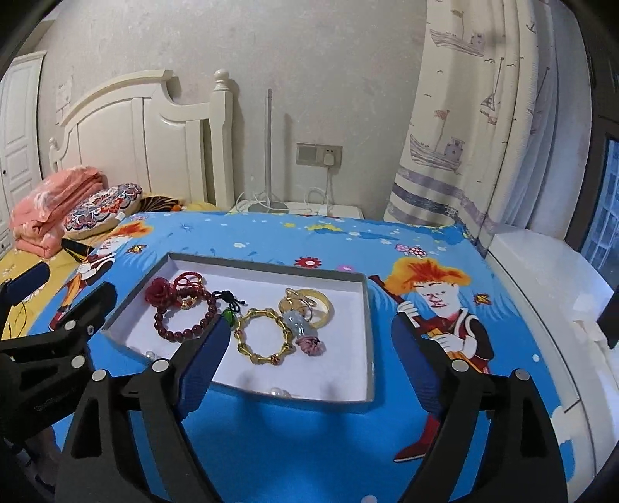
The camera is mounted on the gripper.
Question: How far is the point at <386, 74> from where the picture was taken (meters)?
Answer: around 0.665 m

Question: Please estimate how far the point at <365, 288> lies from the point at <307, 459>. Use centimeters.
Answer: around 19.9 cm

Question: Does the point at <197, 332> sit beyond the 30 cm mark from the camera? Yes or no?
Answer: no

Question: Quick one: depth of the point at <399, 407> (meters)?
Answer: around 0.181 m

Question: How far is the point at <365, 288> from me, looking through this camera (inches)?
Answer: around 11.0 in

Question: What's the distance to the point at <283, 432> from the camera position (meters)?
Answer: around 0.162 m

